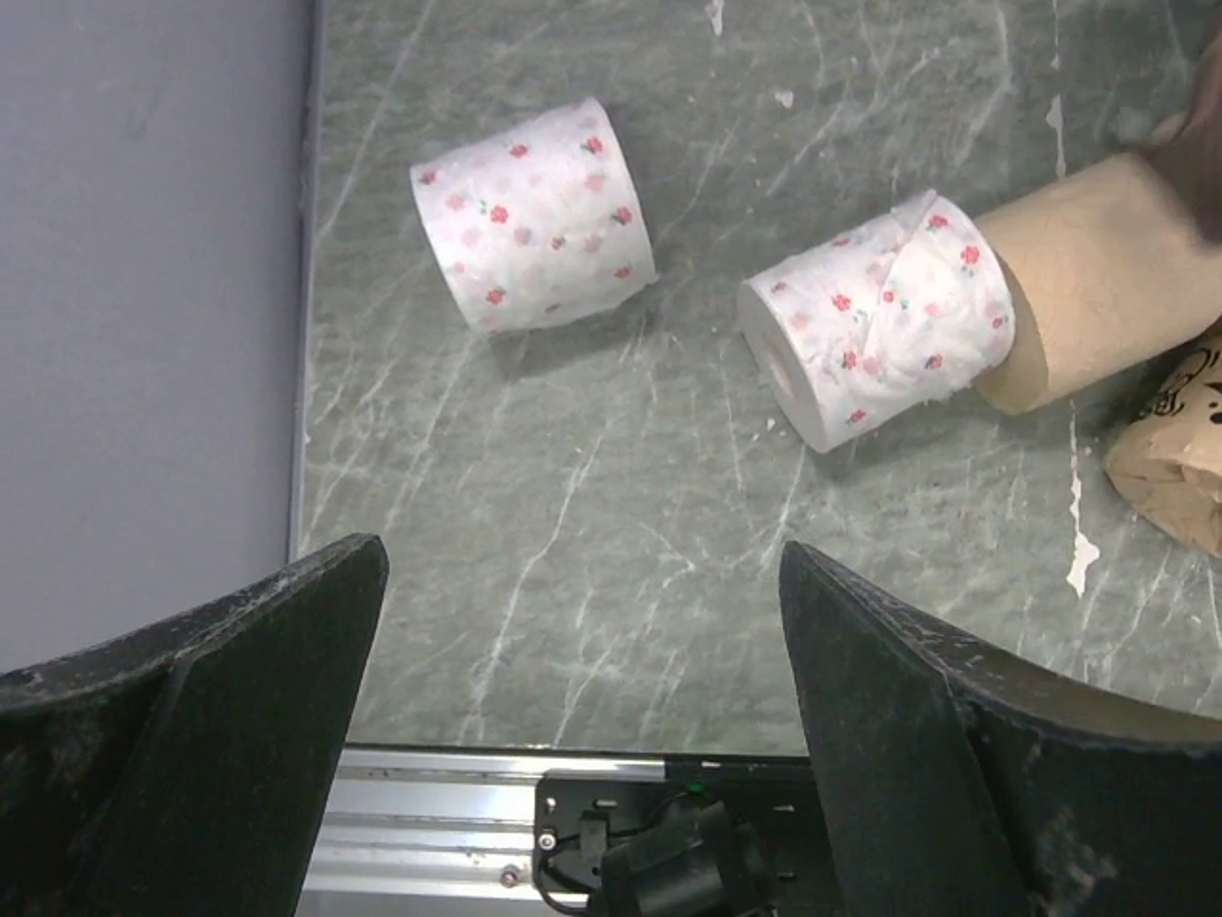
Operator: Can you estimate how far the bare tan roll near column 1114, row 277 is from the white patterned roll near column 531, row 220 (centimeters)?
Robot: About 30.5 cm.
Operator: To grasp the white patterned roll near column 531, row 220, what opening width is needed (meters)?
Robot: Roughly 0.112 m.
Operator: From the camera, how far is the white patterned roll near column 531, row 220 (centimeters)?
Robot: The white patterned roll near column 531, row 220 sits about 40.2 cm away.
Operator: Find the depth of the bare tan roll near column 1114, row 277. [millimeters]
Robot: Roughly 381 mm from the viewpoint.
